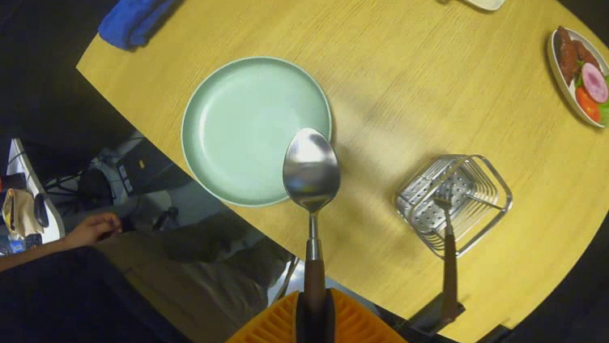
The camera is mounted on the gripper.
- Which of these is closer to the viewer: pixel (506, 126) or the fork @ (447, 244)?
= fork @ (447, 244)
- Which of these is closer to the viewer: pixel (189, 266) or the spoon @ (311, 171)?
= spoon @ (311, 171)
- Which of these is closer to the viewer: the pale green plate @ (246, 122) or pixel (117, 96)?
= pale green plate @ (246, 122)
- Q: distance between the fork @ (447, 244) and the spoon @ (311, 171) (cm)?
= 15.4
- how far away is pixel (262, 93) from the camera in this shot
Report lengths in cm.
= 33.0
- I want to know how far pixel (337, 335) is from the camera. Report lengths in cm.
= 9.1
